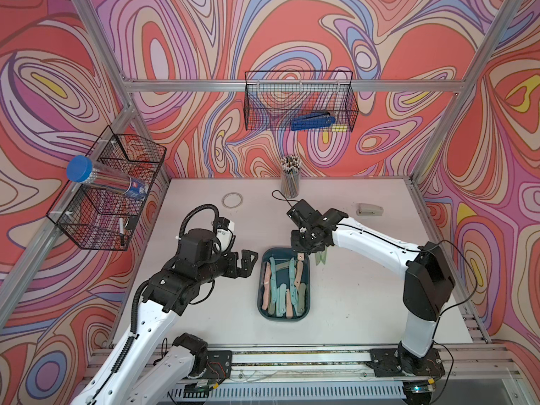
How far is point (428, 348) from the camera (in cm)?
61.8
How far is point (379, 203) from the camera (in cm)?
114.2
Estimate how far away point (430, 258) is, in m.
0.51
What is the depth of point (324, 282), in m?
0.92
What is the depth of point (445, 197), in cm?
104.9
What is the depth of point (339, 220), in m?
0.61
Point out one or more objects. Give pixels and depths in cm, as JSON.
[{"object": "masking tape roll", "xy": [242, 200], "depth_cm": 114.7}]
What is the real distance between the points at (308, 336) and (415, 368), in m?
0.29
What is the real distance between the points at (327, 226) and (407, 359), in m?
0.40
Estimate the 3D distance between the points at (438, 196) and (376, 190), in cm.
25.0
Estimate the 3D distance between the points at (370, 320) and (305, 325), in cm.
21.1
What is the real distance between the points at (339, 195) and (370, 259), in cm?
63.1
